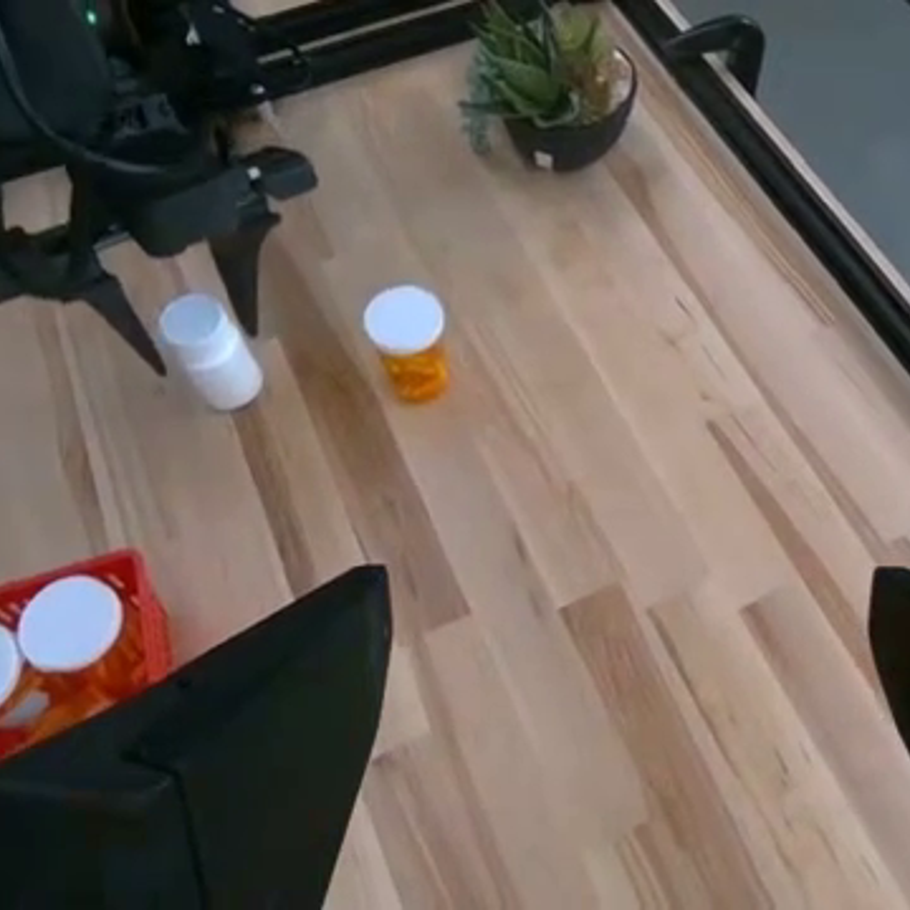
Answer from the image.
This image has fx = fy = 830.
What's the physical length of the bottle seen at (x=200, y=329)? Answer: Best guess, 0.074 m.
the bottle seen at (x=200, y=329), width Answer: Around 0.038 m across.
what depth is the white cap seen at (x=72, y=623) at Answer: Roughly 0.351 m.
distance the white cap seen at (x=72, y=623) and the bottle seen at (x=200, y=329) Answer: 0.180 m
